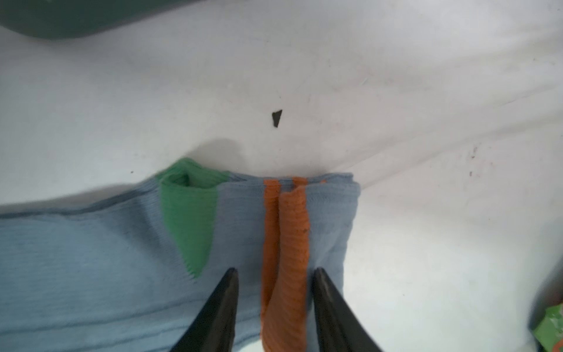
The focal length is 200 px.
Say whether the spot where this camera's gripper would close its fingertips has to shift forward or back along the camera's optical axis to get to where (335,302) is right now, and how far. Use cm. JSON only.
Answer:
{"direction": "back", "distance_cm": 2.4}

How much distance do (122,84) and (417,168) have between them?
19.2 centimetres

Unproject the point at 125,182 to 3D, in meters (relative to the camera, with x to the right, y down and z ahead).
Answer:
(-0.075, 0.007, 0.098)

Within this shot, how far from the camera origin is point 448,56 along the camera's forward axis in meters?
0.15

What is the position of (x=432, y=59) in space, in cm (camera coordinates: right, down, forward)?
(11.5, -7.3, 14.3)

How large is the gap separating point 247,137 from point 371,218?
0.10 meters

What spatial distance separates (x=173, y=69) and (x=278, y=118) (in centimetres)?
5.9

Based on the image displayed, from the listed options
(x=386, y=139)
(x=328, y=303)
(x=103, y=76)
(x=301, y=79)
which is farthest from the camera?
(x=386, y=139)

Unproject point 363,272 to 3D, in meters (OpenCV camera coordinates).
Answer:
(0.066, 0.073, 0.145)

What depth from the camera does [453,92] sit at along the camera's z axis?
151mm

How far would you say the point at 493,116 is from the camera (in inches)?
6.51

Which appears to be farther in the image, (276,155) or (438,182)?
(438,182)

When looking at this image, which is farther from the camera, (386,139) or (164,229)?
(386,139)

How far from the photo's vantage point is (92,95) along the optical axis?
92 millimetres

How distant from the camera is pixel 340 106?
126 mm

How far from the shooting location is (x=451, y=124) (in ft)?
0.50

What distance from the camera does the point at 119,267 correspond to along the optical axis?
0.09 metres

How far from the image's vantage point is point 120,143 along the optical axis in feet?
0.32

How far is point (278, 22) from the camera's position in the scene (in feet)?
0.36

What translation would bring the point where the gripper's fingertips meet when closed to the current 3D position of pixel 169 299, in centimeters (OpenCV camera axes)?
(-5.4, 1.5, 0.9)

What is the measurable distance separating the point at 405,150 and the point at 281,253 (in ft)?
0.38

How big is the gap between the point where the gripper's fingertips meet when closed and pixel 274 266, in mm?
18

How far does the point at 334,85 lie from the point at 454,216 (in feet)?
0.48

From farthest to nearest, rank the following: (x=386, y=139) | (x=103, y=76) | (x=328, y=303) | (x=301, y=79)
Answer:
(x=386, y=139)
(x=301, y=79)
(x=103, y=76)
(x=328, y=303)

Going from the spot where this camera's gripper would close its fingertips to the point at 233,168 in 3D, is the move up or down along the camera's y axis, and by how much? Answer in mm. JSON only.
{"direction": "up", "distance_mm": 50}

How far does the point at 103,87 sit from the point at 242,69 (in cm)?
6.6

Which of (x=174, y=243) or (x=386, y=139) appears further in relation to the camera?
(x=386, y=139)
